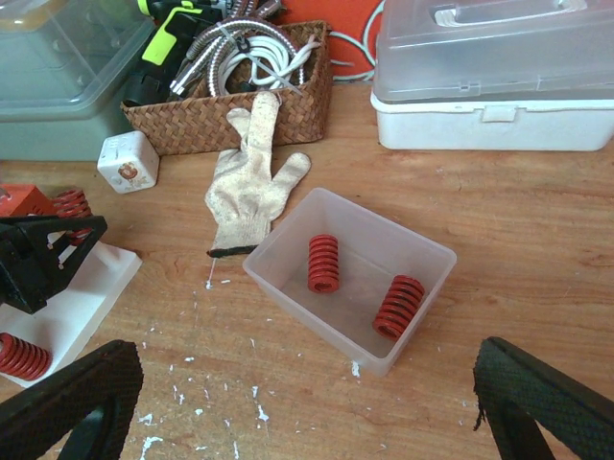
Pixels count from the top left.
| camera-to-point at (583, 31) distance | 12.9 inches |
| camera-to-point at (458, 25) distance | 14.4 inches |
| camera-to-point at (536, 297) distance | 13.0 inches |
| camera-to-point at (293, 390) distance | 12.6 inches |
| camera-to-point at (361, 256) distance | 15.1 inches |
| camera-to-point at (489, 177) distance | 16.5 inches |
